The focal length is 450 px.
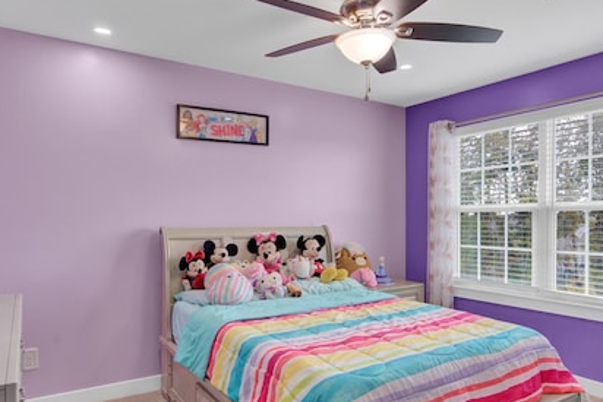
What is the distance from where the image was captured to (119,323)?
10.9 feet

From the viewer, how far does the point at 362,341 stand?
2.17 metres

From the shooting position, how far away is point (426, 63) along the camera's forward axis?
3523 mm

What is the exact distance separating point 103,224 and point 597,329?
3692 mm

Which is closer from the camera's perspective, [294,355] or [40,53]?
[294,355]

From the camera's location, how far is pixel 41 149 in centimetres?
311

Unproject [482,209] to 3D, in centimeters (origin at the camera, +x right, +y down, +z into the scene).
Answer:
(170, 9, 416)

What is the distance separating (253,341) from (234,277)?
94cm

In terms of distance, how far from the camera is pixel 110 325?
3.27m

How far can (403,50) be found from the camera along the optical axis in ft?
10.8

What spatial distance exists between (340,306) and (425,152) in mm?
2349

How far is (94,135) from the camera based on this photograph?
3.29m

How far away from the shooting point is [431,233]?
441 cm

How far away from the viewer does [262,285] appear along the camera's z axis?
322cm

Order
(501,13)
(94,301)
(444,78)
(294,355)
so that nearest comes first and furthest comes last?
(294,355), (501,13), (94,301), (444,78)

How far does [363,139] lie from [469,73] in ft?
4.09

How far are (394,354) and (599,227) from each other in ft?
7.56

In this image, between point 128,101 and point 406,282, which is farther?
point 406,282

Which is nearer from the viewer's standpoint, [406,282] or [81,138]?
[81,138]

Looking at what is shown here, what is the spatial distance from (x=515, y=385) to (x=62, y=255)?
9.51 feet

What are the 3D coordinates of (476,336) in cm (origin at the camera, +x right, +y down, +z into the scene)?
(88, 69, 219)

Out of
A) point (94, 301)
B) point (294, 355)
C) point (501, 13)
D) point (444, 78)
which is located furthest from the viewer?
point (444, 78)

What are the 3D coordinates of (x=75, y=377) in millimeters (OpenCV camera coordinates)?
(-1562, 1231, 3130)
